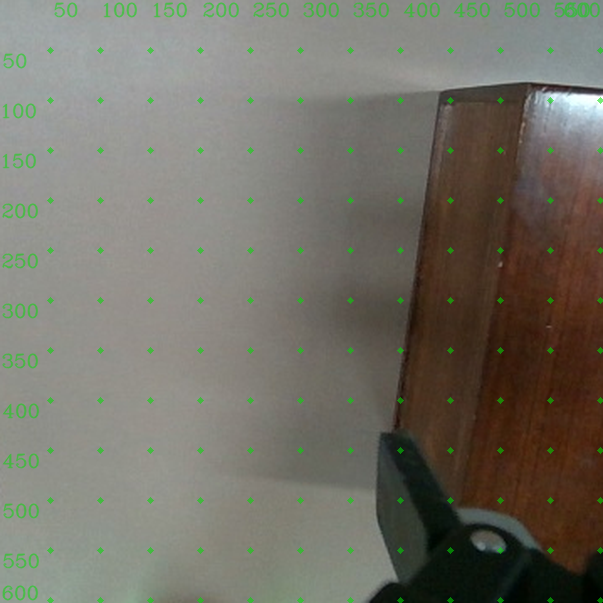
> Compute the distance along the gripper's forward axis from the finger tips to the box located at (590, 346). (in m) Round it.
0.25
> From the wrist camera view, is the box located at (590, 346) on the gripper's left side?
No
